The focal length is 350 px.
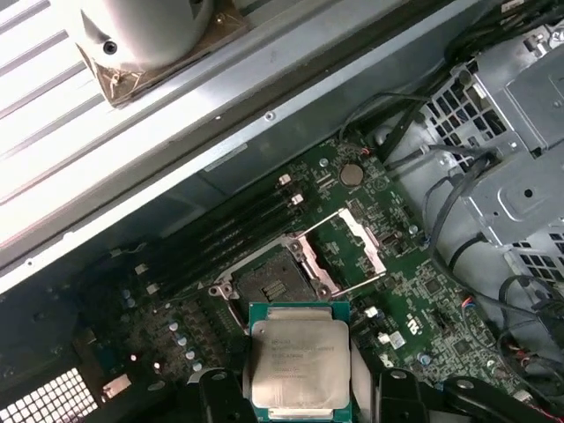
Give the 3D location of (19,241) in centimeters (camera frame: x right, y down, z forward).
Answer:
(-12.8, 1.3, 17.0)

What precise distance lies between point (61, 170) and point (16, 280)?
21.7 cm

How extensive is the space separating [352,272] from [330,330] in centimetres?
16.5

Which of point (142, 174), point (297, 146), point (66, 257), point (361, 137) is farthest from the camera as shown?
point (361, 137)

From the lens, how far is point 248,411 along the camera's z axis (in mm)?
91

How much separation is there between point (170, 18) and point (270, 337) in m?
0.289

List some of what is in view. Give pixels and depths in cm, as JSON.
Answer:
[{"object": "cpu cover", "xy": [367, 248], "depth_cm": 30.2}]

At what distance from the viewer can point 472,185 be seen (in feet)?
0.790

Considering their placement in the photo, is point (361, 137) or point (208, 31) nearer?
point (361, 137)

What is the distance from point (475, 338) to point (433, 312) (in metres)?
0.040

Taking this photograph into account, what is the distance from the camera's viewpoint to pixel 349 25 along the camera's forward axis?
351 mm

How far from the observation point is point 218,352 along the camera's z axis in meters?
0.306

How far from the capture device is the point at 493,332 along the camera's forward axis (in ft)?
1.047

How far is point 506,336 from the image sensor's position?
31.2 cm

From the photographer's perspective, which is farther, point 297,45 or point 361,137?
point 297,45

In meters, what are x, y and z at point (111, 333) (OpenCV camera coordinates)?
(-0.152, 0.107, 0.314)

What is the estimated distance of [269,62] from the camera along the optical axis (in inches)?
13.89

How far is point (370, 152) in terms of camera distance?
305 millimetres
